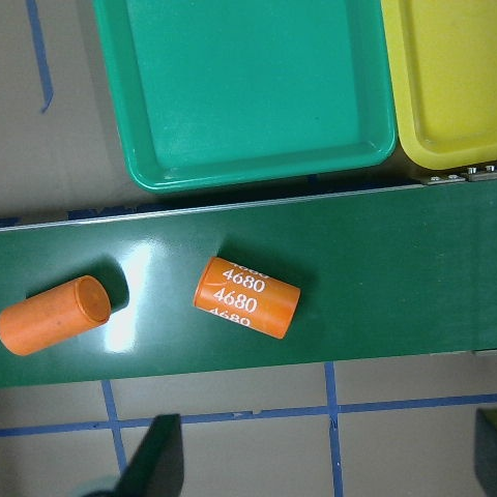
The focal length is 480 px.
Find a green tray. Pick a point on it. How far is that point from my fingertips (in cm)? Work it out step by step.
Where the fingertips would meet: at (325, 422), depth ≈ 16.0 cm
Green tray: at (242, 90), depth ≈ 45.0 cm
Ahead = object depth - fingertip depth = 45.0 - 16.0 = 29.0 cm
Right of the fingertips ≈ -5.6 cm
Down from the fingertips ≈ -20.5 cm
Total distance = sqrt(ahead^2 + right^2 + down^2) = sqrt(29.0^2 + (-5.6)^2 + (-20.5)^2) = 36.0 cm
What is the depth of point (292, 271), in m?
0.42
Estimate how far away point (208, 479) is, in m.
0.55
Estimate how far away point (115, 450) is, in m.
0.55
